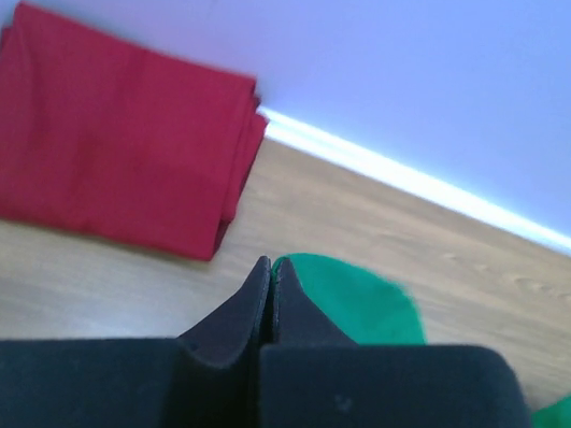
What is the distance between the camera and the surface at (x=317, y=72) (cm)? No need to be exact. The depth is 44 cm.
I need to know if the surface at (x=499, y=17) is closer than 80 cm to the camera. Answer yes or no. Yes
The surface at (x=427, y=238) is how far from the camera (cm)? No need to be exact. About 51 cm.
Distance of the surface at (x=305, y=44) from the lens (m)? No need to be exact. It's roughly 0.41 m from the lens.
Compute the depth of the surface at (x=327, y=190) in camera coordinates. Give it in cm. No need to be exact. 50 cm or so.
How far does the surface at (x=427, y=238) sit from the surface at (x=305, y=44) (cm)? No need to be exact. About 27 cm.
